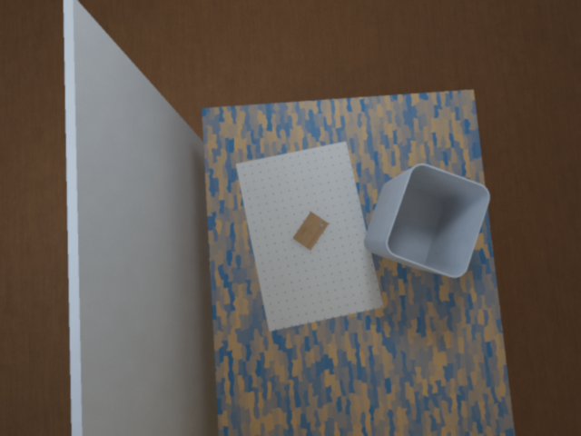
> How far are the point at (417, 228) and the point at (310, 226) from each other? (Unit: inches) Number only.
16.1
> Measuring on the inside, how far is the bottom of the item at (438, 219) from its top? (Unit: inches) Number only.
10.3
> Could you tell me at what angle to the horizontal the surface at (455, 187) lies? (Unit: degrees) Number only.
90
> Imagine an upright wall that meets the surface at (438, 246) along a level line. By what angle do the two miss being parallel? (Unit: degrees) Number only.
0
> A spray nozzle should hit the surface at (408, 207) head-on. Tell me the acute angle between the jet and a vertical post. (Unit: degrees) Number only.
0
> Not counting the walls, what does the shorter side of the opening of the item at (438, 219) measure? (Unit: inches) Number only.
9.5
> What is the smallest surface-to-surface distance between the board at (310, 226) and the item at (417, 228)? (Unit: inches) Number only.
5.8
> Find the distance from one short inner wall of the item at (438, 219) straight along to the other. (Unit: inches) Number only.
11.2
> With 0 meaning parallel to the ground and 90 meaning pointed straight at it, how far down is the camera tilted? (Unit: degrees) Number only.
86
